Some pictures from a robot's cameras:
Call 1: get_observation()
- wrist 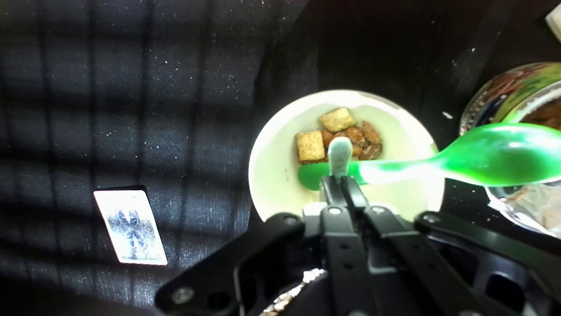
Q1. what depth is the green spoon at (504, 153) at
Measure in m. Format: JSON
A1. {"answer_m": 0.145}

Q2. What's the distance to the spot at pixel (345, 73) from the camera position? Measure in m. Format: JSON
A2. {"answer_m": 0.231}

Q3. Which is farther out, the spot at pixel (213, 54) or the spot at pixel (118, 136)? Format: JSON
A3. {"answer": "spot at pixel (118, 136)"}

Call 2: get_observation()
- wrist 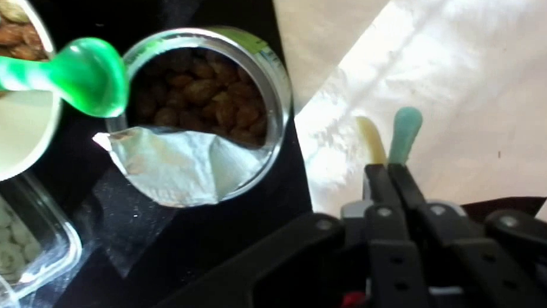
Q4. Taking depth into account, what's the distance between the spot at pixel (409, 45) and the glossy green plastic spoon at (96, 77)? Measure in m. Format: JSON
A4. {"answer_m": 0.168}

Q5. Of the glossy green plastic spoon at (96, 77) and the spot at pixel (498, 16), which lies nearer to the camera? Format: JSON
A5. {"answer": "glossy green plastic spoon at (96, 77)"}

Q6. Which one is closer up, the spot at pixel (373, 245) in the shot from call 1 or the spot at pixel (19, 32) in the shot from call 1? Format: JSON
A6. {"answer": "spot at pixel (373, 245) in the shot from call 1"}

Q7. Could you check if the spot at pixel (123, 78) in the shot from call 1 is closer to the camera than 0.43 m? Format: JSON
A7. {"answer": true}

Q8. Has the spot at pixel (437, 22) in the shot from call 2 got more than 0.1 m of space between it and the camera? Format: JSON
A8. {"answer": true}

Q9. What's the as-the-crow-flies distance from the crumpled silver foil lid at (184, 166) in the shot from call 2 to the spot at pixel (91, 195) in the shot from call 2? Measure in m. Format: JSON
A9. {"answer_m": 0.131}

